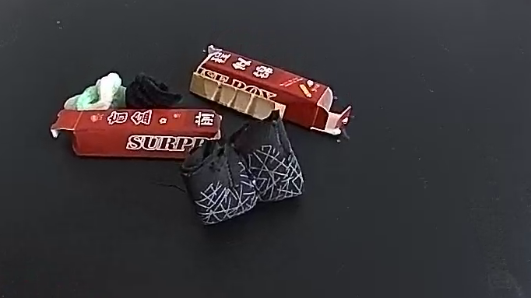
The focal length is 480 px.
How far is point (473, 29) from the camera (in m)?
0.290
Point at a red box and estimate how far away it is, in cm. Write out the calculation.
Location: (111, 131)
Edges: (136, 110), (136, 157)
Size in pixels = 157 - 110 = 47 px
Actual size ≈ 2.6 cm
Distance = focal length * actual size / size in pixels = 480 * 2.6 / 47 = 26.6 cm
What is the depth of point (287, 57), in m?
0.290
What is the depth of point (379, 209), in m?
0.221
